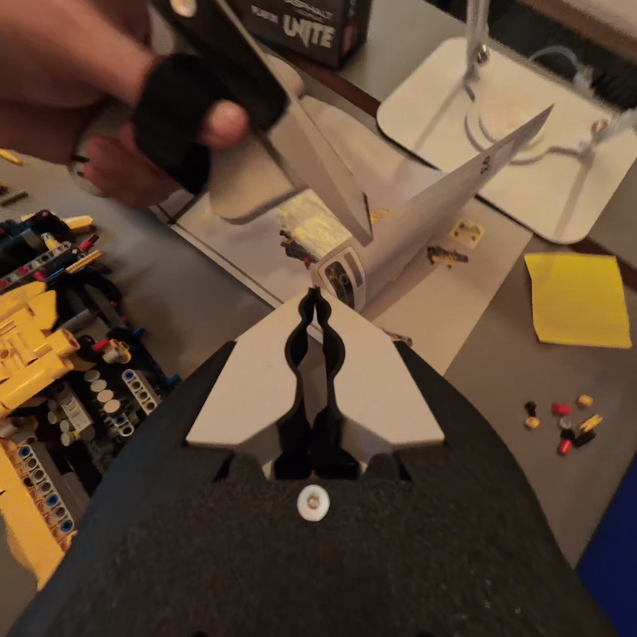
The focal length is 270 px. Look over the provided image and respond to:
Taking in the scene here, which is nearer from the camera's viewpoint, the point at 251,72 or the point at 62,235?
the point at 251,72

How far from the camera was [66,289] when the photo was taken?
207 millimetres

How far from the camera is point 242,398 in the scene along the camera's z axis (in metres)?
0.07

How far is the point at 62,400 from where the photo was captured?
0.15 metres

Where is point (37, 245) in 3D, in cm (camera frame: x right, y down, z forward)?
(-21.4, -5.5, 20.3)

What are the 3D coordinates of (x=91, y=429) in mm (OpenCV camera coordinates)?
(-129, 63, 152)

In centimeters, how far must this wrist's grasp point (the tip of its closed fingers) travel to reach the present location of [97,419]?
15.4

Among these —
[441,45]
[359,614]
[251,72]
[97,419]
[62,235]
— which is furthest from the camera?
[441,45]

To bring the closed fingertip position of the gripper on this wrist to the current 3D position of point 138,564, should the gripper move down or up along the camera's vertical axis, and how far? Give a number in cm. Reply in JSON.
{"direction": "down", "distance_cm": 5.4}

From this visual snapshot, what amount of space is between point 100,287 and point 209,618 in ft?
0.80

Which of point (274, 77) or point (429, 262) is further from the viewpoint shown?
point (429, 262)

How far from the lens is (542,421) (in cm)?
20.2

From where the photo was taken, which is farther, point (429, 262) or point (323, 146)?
point (429, 262)

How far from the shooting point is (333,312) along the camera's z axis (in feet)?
0.37

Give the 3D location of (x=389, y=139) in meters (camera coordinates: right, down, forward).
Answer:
(0.071, -0.178, 0.265)

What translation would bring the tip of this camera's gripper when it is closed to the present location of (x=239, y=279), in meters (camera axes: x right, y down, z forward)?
(-0.064, -0.017, 0.069)

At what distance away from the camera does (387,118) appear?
0.874ft

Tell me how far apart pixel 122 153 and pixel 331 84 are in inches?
9.89

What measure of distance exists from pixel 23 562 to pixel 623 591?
1.066ft

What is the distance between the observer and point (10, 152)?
0.827ft

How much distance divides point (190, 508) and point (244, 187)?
117 mm

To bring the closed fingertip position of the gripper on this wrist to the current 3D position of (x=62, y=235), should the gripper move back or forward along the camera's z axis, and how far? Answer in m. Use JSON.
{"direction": "forward", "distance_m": 0.070}

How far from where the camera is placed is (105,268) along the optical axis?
22.0 centimetres

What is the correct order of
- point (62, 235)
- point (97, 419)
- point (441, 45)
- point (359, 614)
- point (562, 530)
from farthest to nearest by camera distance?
point (441, 45) → point (62, 235) → point (562, 530) → point (97, 419) → point (359, 614)

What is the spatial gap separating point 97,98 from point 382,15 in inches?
14.28

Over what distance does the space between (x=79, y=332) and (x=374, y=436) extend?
225 millimetres

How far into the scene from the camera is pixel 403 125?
26.4 cm
